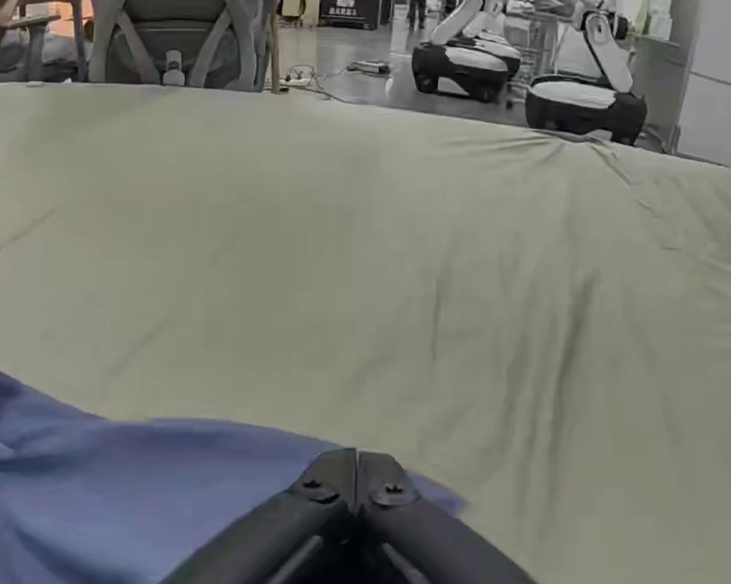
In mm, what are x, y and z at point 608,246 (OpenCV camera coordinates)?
(285, -48, 556)

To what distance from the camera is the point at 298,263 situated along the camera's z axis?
1.526 ft

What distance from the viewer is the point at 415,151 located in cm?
78.3

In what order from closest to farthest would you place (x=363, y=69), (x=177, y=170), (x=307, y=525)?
1. (x=307, y=525)
2. (x=177, y=170)
3. (x=363, y=69)

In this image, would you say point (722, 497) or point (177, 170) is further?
point (177, 170)

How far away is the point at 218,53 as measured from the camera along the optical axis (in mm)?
1177

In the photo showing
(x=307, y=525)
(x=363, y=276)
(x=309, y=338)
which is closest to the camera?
(x=307, y=525)

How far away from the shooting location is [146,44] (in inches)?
42.27

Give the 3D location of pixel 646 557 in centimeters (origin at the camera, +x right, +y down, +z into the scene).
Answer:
(15.4, 15.3, 23.6)

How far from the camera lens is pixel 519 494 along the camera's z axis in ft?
0.901

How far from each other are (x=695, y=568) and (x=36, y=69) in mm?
2002

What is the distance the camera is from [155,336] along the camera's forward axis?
0.357m

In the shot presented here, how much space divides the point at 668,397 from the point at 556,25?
11.983 ft

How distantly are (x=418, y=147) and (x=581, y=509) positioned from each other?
650mm

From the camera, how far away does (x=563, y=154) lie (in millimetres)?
869

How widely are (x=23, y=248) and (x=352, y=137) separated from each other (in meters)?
0.548

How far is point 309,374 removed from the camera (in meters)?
0.347

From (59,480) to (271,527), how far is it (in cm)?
20.9

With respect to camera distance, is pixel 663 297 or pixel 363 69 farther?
pixel 363 69

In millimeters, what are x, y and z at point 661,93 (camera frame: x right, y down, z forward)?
(1935, -1238, 2790)

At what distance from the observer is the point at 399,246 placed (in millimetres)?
511

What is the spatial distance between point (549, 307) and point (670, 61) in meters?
3.187
